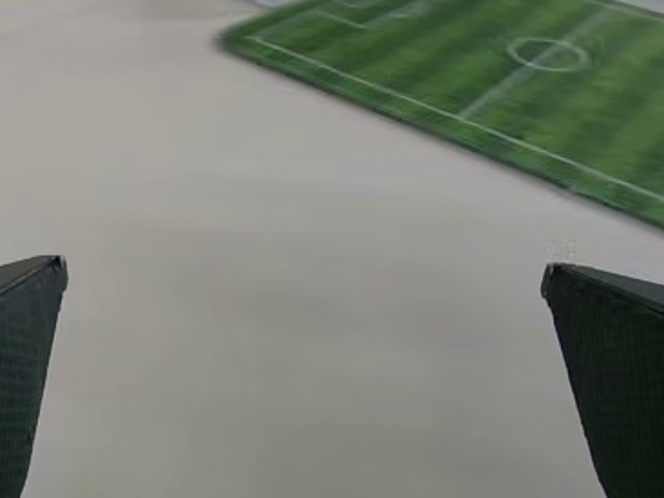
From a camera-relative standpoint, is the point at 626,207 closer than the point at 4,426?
No

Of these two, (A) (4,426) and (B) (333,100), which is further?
(B) (333,100)

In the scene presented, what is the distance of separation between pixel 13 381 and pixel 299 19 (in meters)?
0.279

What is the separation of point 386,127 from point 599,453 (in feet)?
0.605

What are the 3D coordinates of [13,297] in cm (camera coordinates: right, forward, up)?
(-3.6, 7.8, -0.6)

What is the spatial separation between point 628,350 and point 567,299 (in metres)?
0.017

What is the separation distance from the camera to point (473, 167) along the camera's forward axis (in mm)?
247

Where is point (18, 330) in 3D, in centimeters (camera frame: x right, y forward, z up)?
(-3.6, 7.9, -0.9)

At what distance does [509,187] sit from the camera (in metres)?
0.240

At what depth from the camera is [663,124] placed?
27.9 cm

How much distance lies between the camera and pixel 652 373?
0.263 ft

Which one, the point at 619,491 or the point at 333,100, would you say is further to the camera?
the point at 333,100

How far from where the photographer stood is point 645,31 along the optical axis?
1.159ft

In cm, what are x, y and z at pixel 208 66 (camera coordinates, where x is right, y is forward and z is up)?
(-5.0, 28.7, 7.4)

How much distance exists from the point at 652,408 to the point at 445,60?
0.247m

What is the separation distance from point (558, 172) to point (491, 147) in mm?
24

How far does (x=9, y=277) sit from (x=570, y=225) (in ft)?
0.597

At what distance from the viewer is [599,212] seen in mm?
233

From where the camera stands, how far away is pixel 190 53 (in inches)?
11.57

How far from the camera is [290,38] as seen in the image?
1.015 ft

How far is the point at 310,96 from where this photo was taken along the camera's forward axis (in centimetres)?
27.5
